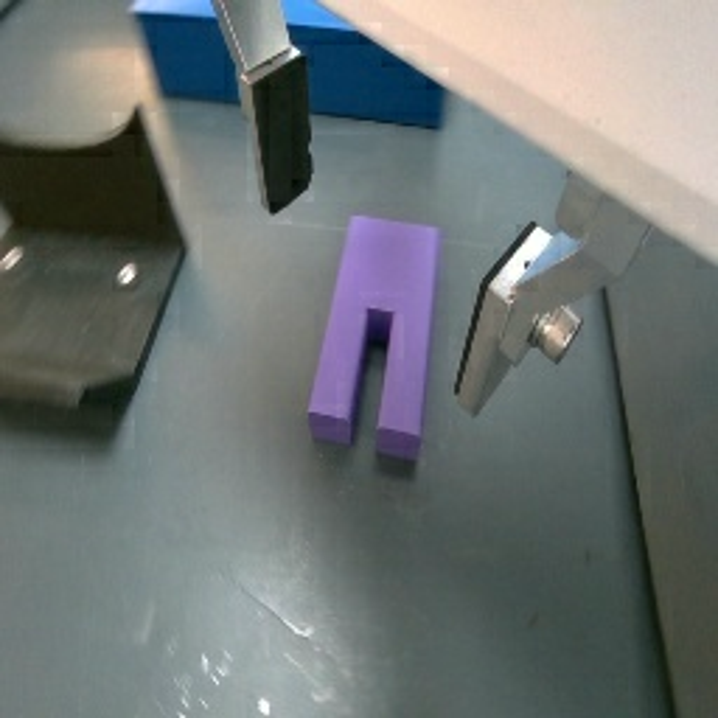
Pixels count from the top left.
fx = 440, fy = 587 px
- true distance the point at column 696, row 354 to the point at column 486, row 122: 7.6 inches
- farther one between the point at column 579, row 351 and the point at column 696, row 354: The point at column 579, row 351
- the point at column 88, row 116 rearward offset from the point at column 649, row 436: 5.7 inches
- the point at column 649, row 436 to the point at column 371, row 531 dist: 5.1 inches
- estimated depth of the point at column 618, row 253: 3.4 inches
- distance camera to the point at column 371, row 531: 7.8 inches
